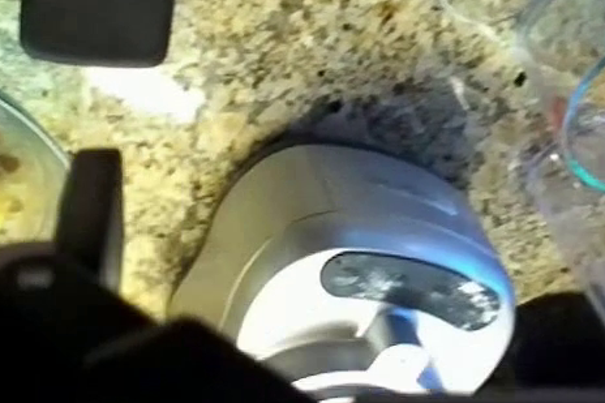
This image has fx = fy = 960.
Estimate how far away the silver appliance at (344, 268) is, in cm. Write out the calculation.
Real size ≈ 21.7 cm
Opposite edges: (218, 204), (506, 350)
Apparent size = sqrt((506 - 218)^2 + (350 - 204)^2) = 323 px
Depth = focal length * real size / apparent size = 960 * 21.7 / 323 = 64.5 cm
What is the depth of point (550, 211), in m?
0.696
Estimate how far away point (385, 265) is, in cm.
59.5
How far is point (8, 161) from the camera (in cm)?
65.9
